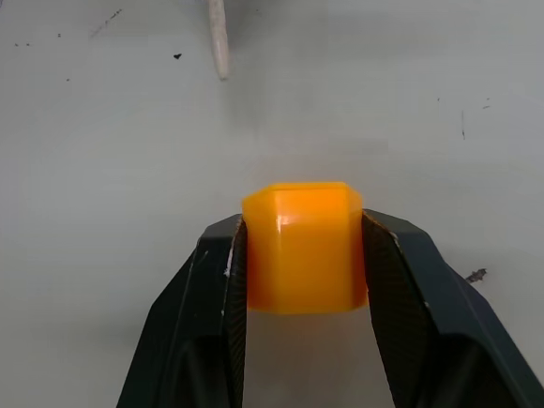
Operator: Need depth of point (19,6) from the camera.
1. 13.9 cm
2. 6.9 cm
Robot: 1.
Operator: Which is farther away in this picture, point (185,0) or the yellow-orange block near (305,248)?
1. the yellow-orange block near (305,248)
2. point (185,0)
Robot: 2.
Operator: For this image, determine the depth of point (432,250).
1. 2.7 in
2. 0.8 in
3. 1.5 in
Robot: 1.
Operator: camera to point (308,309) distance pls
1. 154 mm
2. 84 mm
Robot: 2.
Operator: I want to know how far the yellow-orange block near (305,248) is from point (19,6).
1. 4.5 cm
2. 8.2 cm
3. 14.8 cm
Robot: 3.
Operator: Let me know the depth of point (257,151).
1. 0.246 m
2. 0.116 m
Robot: 2.
